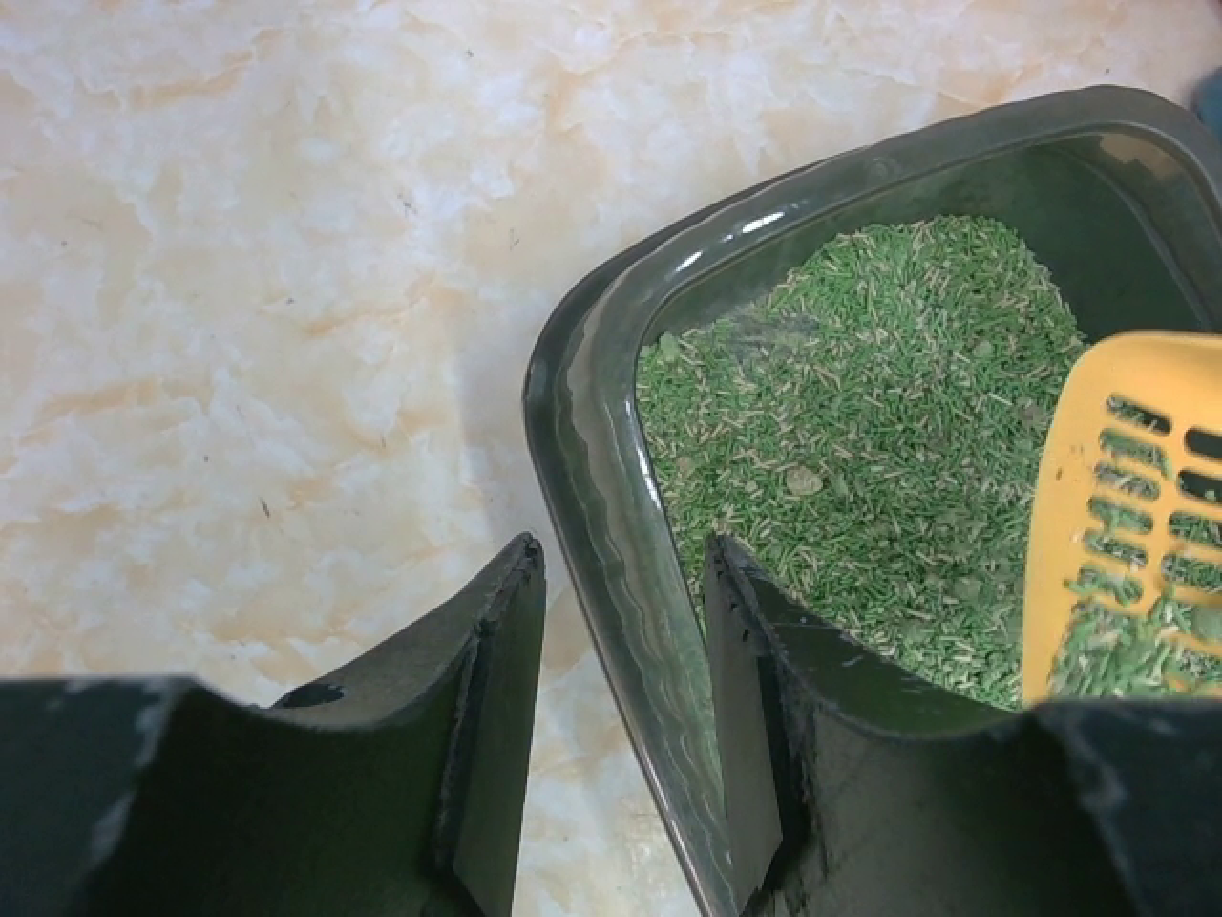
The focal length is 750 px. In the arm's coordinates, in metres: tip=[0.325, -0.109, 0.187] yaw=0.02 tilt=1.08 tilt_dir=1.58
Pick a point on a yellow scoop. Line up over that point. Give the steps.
Yellow scoop: at (1121, 602)
Going straight down, the gripper lands at: (621, 578)
Offset right in the picture ≈ 0.124 m
Offset up in the picture ≈ -0.008 m
Picture right, in the arm's axes = (cos(yaw), sin(yaw)) = (cos(0.02), sin(0.02)) = (1.000, 0.020)
Picture up, in the arm's axes = (-sin(yaw), cos(yaw)) = (-0.020, 1.000)
Move = offset right × picture right + offset up × picture up = 0.124 × (1.000, 0.020) + (-0.008) × (-0.020, 1.000) = (0.124, -0.006) m
New position = tip + move = (0.325, -0.109) + (0.124, -0.006) = (0.449, -0.115) m
Distance to move = √(0.124² + (-0.006)²) = 0.124 m
Lined up before the move (within 0.02 m)? 0.124 ≥ 0.02, so no
